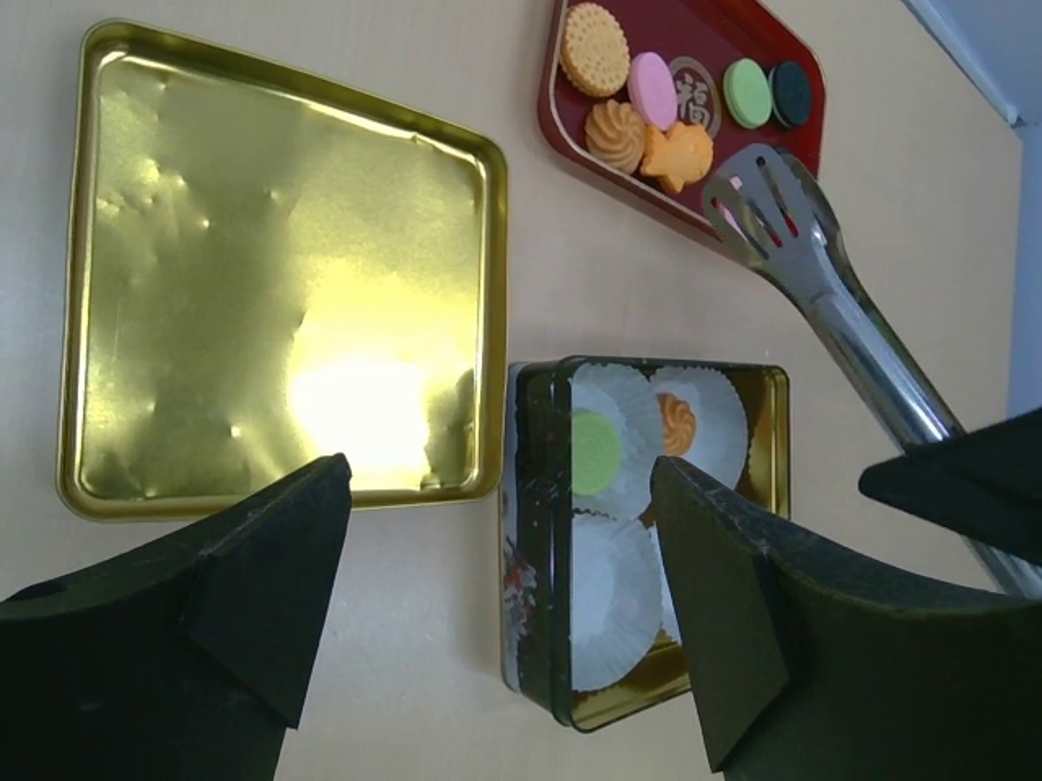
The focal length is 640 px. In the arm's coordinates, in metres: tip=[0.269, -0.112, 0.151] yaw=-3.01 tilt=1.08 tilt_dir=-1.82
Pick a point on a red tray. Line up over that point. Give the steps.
Red tray: pixel (700, 36)
Going straight down, the gripper lands at: (316, 457)
Offset right in the picture ≈ 0.239 m
Offset up in the picture ≈ 0.268 m
Picture right, in the arm's axes = (cos(yaw), sin(yaw)) = (cos(-3.01), sin(-3.01)) = (-0.991, -0.131)
Picture up, in the arm's axes = (-sin(yaw), cos(yaw)) = (0.131, -0.991)
Move = offset right * picture right + offset up * picture up = 0.239 * (-0.991, -0.131) + 0.268 * (0.131, -0.991) = (-0.202, -0.297) m
Target = tip + move = (0.269, -0.112) + (-0.202, -0.297) = (0.067, -0.409) m
Length of the move = sqrt((-0.202)^2 + (-0.297)^2) = 0.359 m
Lined up before moving (within 0.02 m)? 0.359 >= 0.02, so no
